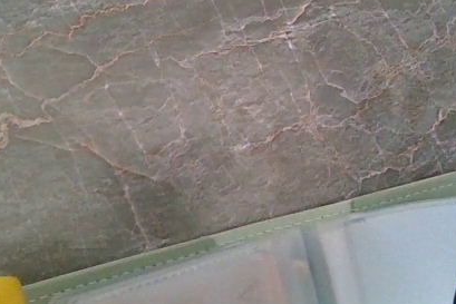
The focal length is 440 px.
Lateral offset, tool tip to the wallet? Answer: About 2.6 centimeters to the right.
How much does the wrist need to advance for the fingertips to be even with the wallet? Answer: Close to 2.4 centimeters.
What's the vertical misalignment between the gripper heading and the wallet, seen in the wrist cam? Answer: Move 2.8 centimeters down.
